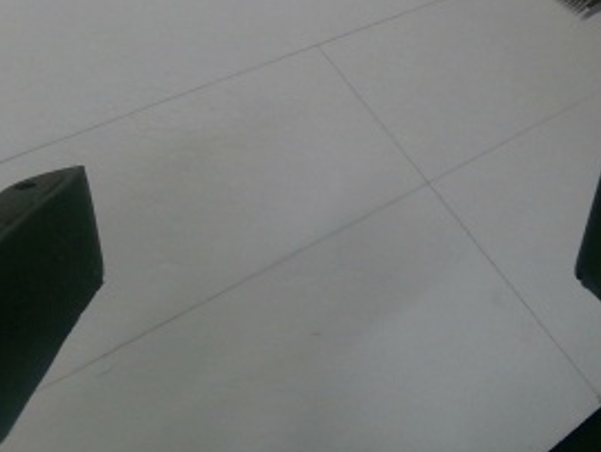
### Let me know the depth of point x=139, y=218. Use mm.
193 millimetres

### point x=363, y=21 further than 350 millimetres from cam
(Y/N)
N

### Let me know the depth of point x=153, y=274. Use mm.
183 millimetres

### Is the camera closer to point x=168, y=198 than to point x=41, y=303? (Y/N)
N

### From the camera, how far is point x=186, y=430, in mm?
159 millimetres

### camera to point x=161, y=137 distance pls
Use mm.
211 millimetres

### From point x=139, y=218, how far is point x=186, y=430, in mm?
82 millimetres

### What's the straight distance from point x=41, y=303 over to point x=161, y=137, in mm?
150 millimetres

